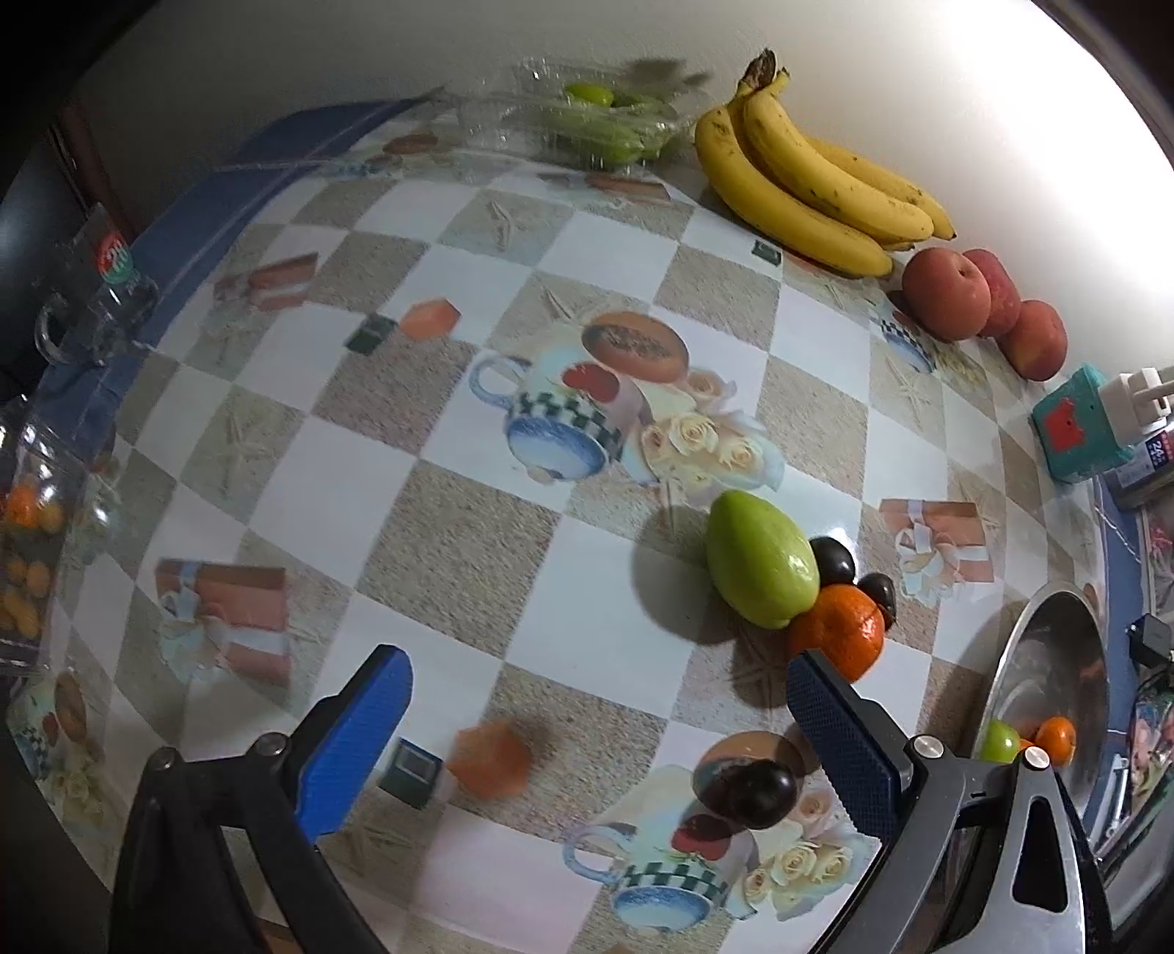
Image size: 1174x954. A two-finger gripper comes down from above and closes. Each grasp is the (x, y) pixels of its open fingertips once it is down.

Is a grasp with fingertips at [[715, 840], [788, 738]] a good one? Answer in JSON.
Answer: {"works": true}

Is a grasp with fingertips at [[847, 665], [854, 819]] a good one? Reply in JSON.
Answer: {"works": false, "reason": "misses"}

